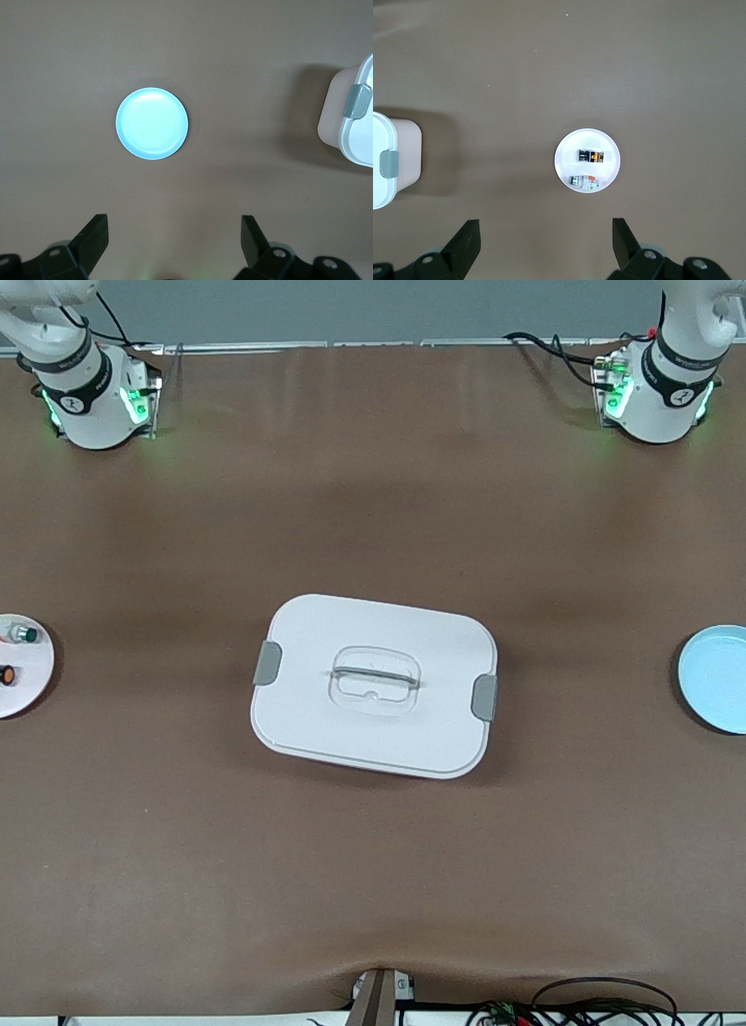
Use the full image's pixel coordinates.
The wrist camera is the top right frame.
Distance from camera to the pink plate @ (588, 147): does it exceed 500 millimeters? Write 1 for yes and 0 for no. 1
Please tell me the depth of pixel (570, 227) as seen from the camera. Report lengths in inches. 26.7 inches
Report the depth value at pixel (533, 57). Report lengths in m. 0.634 meters
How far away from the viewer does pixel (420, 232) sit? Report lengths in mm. 704 millimeters
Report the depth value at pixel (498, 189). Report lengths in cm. 67.7 centimeters
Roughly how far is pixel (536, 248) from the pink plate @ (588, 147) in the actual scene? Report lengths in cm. 34.7 centimeters
